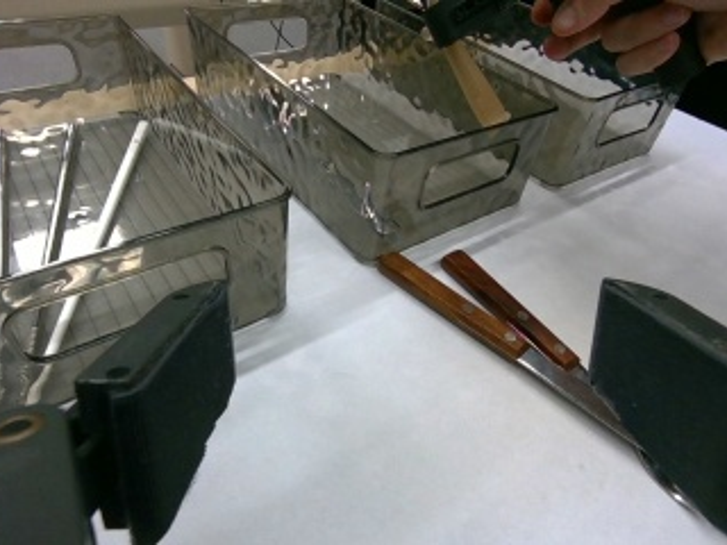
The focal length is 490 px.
> How far is point x=348, y=280 from where the picture was taken, in inches? Number only.
11
> What's the z-distance of point x=675, y=207 from the camera, in inches? Number only.
15
> Estimate how far from the lens point x=46, y=369 is. Use inches. Number only.
8
> Taking depth into account, what's the distance between point x=276, y=225 and point x=348, y=280, in inches? Number only.
3
> If you measured from the camera, would point x=319, y=173 or point x=276, y=225 be closer?
point x=276, y=225
> Give me the range from the camera to point x=303, y=382. Use inches. Number only.
9
> Q: distance between point x=46, y=369 and point x=92, y=432, in inches? Number only.
6
